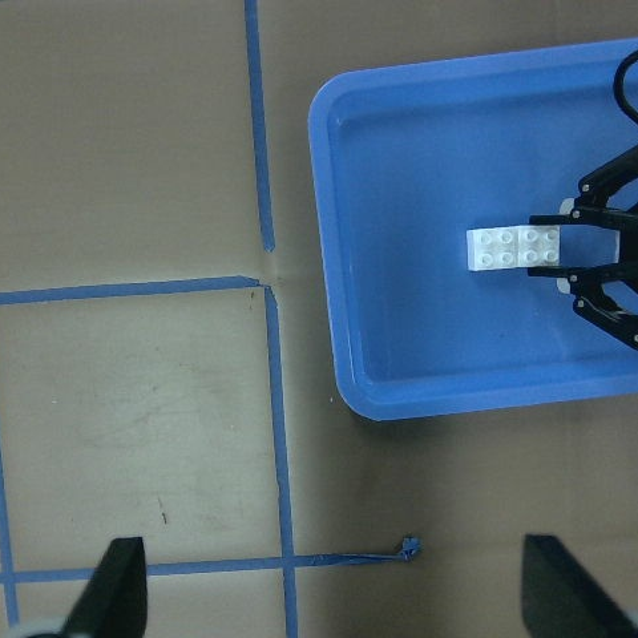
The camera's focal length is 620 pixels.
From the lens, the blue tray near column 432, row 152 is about 491 mm away.
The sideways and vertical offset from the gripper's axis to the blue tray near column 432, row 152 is 99 mm right and 154 mm up.
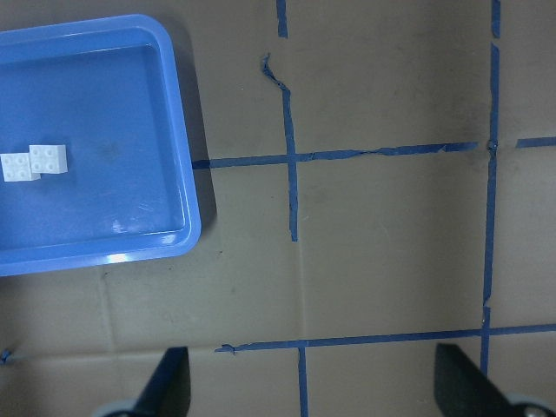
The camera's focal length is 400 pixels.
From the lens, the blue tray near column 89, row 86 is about 459 mm away.
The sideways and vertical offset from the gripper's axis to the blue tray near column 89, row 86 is 229 mm left and 163 mm up.
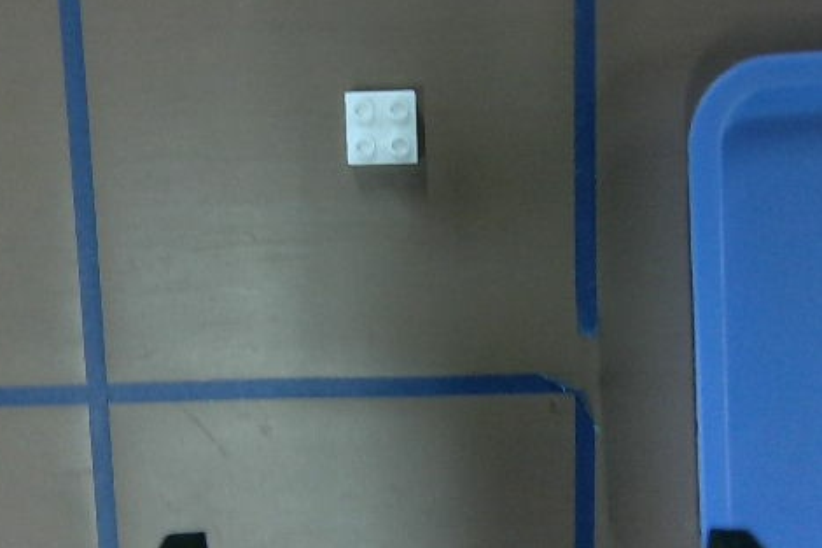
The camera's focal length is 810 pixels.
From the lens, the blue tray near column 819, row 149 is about 385 mm away.
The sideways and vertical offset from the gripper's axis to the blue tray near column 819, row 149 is 186 mm right and 78 mm up.
